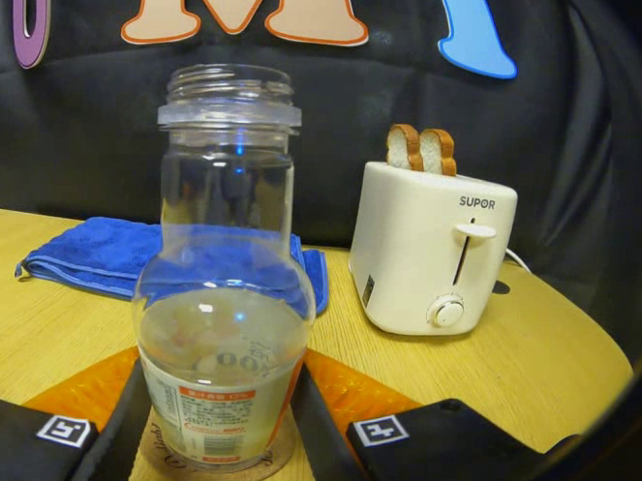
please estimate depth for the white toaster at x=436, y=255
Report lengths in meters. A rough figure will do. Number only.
0.25
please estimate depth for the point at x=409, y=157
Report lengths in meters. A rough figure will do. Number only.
0.30
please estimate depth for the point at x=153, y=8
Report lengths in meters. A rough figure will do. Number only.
0.28
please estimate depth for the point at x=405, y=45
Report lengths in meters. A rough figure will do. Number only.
0.37
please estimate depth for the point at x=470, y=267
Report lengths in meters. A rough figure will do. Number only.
0.25
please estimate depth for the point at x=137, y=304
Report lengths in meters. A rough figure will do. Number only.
0.09
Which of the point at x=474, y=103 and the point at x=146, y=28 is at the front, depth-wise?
point at x=146, y=28
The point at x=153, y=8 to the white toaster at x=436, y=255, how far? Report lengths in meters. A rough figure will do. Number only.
0.52
